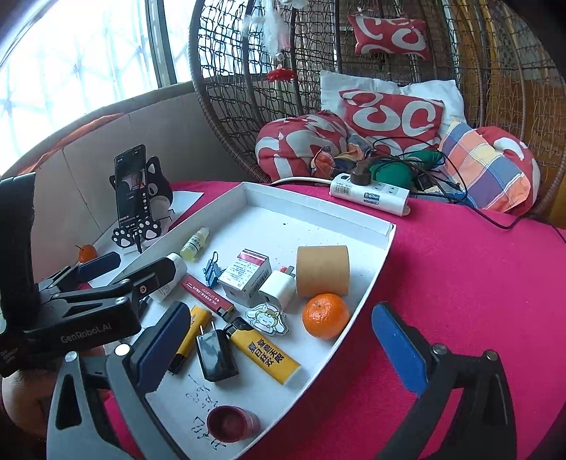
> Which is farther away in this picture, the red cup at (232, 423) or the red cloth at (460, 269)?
red cloth
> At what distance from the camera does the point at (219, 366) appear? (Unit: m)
0.157
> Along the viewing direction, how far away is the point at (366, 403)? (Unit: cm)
12.8
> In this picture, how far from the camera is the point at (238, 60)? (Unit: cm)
48.0
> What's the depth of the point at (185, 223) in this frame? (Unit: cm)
29.3
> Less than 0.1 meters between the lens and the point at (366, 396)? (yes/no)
no
